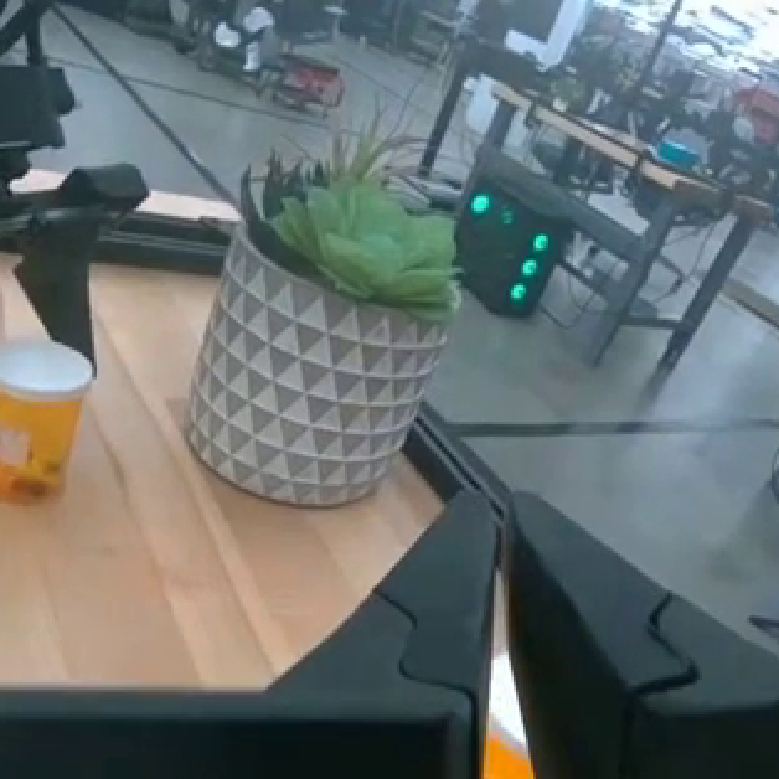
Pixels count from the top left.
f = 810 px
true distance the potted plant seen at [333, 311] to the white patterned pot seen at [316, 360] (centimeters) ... 2.8
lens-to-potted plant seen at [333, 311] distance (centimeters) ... 39.8
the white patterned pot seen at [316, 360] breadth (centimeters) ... 12.2
